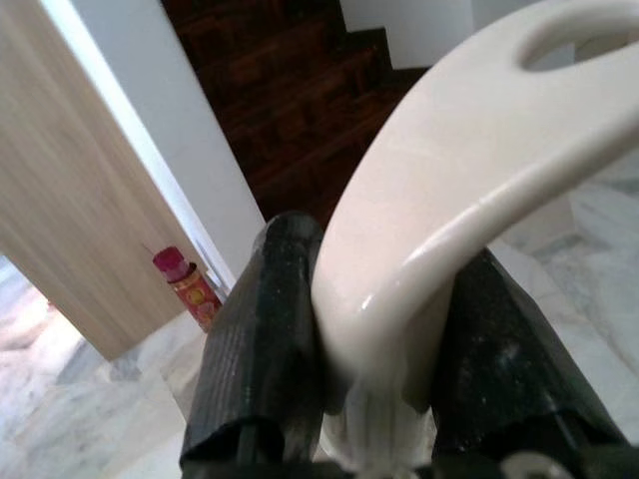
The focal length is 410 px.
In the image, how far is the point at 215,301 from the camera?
131.8cm

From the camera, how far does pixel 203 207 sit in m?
0.960

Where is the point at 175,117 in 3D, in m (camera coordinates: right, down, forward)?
(-0.311, -0.251, 0.871)

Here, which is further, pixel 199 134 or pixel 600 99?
pixel 199 134

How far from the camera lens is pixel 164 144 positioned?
875 mm

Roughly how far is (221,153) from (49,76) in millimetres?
525

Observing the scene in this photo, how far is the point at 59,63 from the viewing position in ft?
3.418

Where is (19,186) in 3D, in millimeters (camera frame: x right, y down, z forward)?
(-806, -128, 1083)

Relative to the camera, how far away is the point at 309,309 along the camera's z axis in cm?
6.6

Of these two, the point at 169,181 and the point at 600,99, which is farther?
the point at 169,181

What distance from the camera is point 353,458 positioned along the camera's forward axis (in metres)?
0.073

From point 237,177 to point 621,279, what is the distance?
0.975 metres

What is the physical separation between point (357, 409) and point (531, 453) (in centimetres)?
3.7

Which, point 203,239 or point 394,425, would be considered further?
point 203,239

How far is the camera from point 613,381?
82.8cm

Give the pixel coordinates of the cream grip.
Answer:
(439, 230)

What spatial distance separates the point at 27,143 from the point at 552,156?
51.11 inches

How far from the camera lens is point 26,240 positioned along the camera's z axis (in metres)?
1.136
